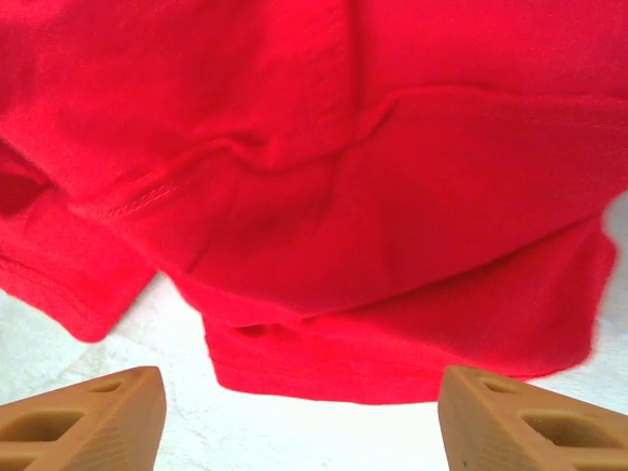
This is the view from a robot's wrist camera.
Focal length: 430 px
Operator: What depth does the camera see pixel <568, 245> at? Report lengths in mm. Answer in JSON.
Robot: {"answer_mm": 127}
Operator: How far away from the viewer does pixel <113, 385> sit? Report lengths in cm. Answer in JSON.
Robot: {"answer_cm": 8.0}
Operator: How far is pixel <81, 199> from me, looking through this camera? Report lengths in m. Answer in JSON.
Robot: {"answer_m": 0.103}
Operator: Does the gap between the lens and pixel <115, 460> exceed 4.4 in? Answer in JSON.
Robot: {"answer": false}
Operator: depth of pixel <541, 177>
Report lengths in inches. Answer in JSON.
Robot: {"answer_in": 4.4}
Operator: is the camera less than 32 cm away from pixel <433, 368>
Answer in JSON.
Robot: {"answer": true}
